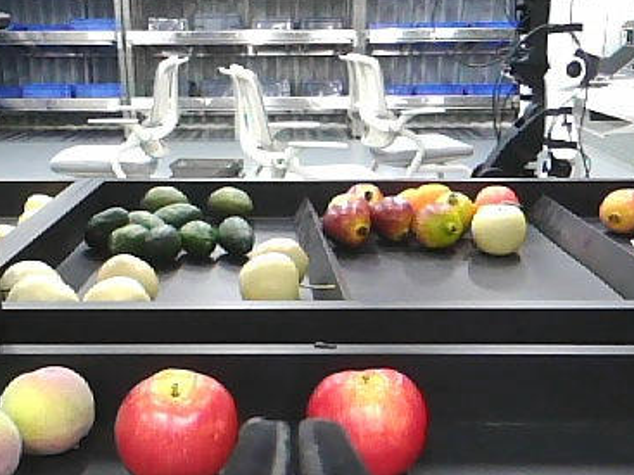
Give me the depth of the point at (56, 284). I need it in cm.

Maybe 96.7 centimeters.

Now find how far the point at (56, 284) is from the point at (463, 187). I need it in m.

About 0.854 meters.

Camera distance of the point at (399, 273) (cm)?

Depth: 124.3 centimeters.

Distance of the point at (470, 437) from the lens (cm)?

Roughly 77.2 centimeters.

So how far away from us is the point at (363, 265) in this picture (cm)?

Depth: 129.0 centimeters.

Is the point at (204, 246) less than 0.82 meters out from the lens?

no

